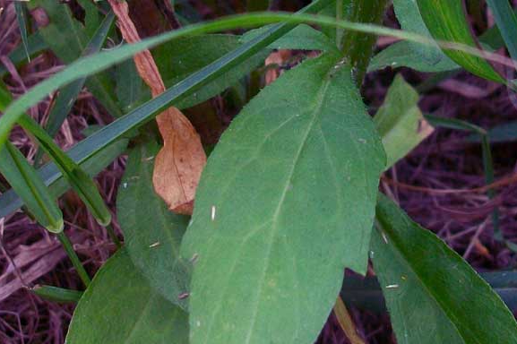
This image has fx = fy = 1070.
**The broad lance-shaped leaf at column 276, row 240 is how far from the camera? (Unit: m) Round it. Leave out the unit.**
0.23

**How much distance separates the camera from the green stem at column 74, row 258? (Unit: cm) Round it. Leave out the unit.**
27

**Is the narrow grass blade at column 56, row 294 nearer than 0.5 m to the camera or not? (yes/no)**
Yes

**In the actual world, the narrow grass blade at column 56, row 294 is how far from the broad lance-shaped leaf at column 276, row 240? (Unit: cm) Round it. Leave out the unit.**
7

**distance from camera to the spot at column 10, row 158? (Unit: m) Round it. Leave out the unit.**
0.23

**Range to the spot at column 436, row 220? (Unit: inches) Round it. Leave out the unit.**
14

